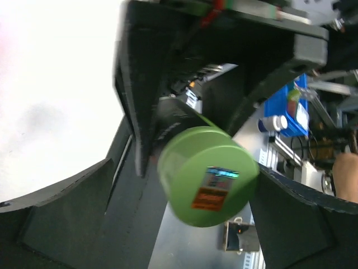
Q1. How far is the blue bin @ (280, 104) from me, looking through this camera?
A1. 764 mm

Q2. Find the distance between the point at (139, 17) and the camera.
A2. 81 mm

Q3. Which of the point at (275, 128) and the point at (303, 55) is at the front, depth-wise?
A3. the point at (303, 55)

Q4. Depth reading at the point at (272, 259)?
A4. 102 mm

